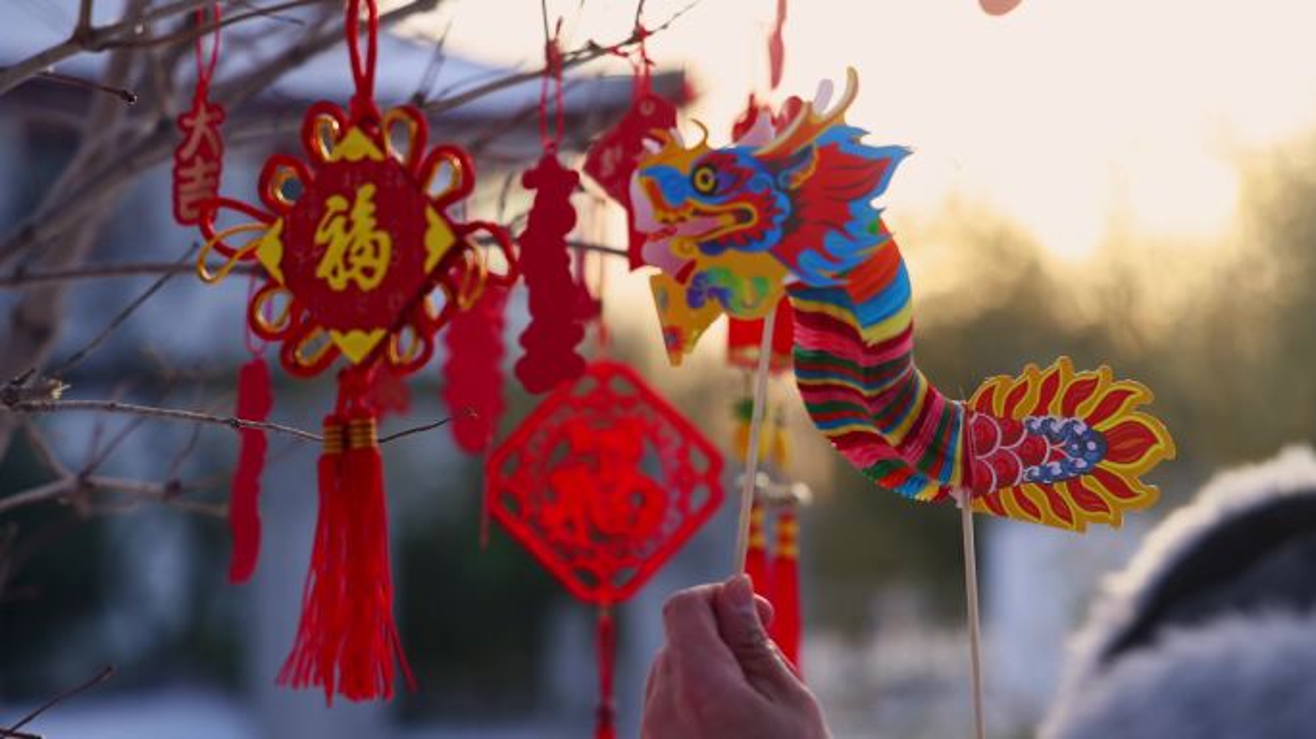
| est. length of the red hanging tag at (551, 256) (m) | 0.17 |
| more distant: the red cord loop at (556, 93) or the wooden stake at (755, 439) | red cord loop |
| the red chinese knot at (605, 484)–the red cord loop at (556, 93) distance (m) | 0.30 |
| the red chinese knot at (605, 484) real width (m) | 0.12 |
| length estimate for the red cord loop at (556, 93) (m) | 0.07 |
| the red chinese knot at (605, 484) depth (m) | 1.50 |
